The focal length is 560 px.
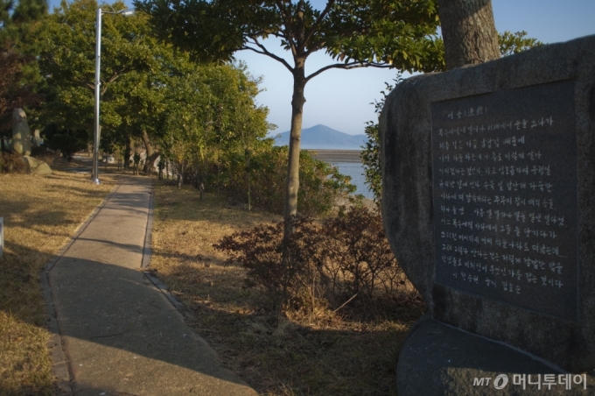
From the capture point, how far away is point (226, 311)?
5801mm

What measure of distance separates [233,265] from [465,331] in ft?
14.6

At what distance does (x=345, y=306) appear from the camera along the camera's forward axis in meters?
5.62

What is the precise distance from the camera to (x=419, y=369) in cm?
362

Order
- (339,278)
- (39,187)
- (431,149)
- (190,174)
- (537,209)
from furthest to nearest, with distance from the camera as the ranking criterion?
(190,174) > (39,187) > (339,278) > (431,149) > (537,209)

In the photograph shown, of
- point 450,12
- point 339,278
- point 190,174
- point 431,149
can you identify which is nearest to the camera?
point 431,149

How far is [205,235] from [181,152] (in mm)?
8346

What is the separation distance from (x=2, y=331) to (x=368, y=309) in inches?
133

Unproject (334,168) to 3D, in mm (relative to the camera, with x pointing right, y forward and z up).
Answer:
(872, 13102, 687)

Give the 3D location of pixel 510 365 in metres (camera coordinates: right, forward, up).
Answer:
(1.29, 3.37, -1.01)

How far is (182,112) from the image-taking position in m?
17.5

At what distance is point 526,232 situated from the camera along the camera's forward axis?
3453 millimetres

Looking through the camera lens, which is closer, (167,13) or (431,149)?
(431,149)

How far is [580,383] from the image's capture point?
310cm

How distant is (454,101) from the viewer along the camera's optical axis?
12.9 feet

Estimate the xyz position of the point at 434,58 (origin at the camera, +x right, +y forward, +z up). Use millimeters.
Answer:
(1518, 6195, 1547)

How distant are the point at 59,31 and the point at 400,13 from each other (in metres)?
23.5

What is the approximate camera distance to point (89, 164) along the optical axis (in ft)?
124

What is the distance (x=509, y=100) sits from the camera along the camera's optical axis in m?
3.52

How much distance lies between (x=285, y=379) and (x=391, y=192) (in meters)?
1.65

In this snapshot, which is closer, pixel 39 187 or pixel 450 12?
pixel 450 12

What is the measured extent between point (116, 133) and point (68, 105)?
18.6 ft

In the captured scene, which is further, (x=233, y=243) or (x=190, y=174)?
(x=190, y=174)
